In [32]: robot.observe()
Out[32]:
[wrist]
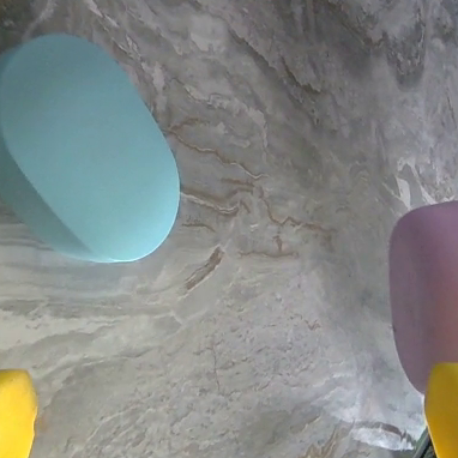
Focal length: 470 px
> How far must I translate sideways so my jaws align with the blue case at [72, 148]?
From here, 3.5 cm to the left.
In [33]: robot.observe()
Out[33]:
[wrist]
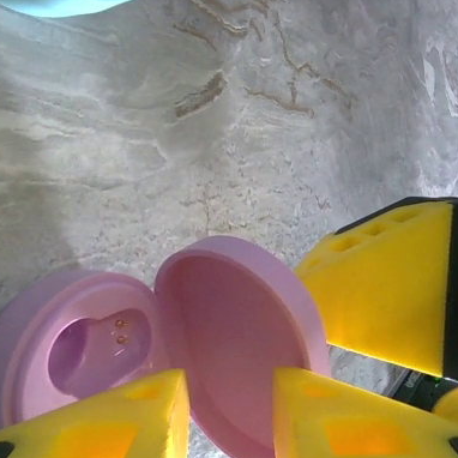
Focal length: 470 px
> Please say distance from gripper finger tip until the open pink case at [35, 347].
3.7 cm away.
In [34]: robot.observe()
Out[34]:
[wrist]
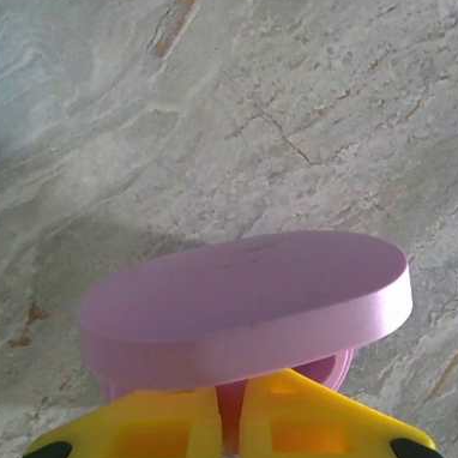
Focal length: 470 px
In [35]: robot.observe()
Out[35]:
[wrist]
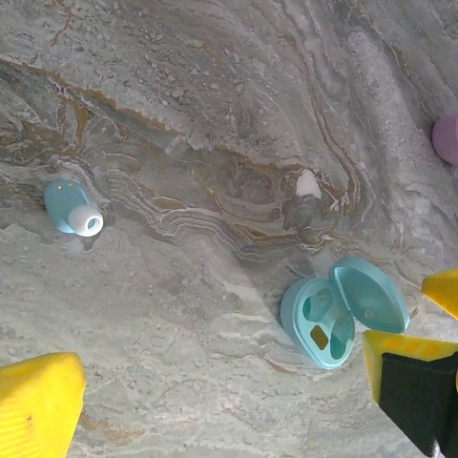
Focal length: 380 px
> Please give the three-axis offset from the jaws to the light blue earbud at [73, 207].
Shift 7.5 cm to the left, 1.8 cm up and 6.3 cm forward.
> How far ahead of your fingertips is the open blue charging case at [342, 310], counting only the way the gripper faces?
Around 11.6 cm to go.
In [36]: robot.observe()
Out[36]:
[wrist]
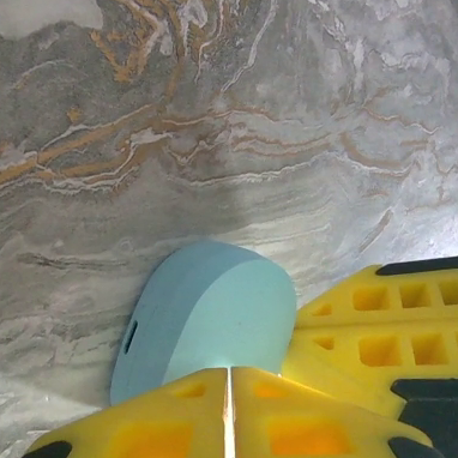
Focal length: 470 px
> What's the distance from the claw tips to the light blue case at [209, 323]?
It measures 1.8 cm.
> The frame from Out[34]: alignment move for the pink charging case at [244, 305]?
0.2 cm to the right and 2.8 cm up, then it's aligned.
